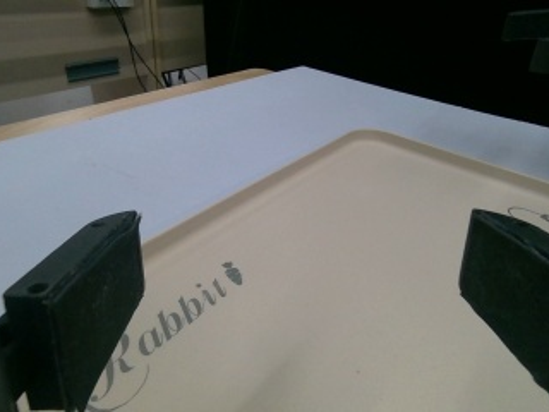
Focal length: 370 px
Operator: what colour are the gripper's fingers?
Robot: black, or very dark
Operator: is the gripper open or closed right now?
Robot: it's open
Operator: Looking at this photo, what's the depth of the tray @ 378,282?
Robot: 21.7 cm.
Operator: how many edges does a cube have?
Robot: a cube has twelve edges.
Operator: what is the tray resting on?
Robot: the tray is sitting on a table with a white top.
